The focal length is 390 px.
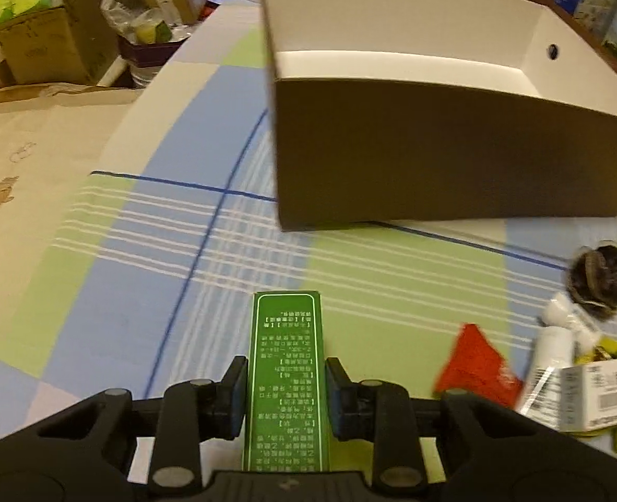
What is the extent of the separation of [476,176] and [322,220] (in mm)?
108

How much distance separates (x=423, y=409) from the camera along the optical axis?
0.312 ft

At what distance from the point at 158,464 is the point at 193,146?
0.286 m

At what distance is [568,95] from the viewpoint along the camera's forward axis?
1.135 ft

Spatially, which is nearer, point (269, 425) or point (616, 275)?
point (269, 425)

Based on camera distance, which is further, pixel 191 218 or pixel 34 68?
pixel 34 68

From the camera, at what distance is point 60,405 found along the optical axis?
7.37 inches

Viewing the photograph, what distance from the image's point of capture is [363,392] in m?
0.108

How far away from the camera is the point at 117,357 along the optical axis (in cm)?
20.9

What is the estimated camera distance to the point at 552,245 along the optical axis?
0.275m

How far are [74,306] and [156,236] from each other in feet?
0.251

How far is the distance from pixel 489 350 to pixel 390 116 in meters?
0.140

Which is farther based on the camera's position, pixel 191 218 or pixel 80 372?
pixel 191 218

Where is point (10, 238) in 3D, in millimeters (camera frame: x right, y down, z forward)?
(-546, -31, 564)

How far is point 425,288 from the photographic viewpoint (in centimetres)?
25.0

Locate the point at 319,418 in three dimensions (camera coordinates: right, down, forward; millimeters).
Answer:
(4, 58, 126)

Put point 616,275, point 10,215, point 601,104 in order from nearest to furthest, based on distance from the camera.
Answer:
point 616,275, point 601,104, point 10,215

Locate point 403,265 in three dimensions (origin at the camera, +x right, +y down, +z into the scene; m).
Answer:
(0.064, 0.009, 0.259)

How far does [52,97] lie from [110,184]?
797mm

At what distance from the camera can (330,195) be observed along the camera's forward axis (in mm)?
240

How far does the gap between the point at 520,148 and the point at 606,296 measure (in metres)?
0.131

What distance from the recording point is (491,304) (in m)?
0.246

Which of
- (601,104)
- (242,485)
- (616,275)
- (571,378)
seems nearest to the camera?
(242,485)
